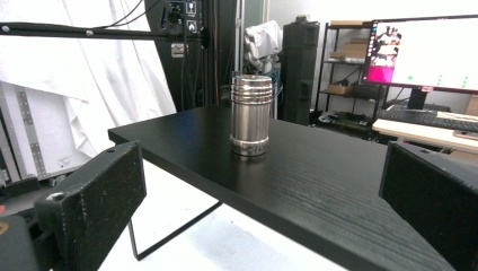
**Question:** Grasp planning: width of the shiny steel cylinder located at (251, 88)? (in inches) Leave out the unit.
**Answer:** 1.4

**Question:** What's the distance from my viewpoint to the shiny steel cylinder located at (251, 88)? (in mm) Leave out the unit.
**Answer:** 233

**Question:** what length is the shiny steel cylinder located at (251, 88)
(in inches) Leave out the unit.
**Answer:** 3.2

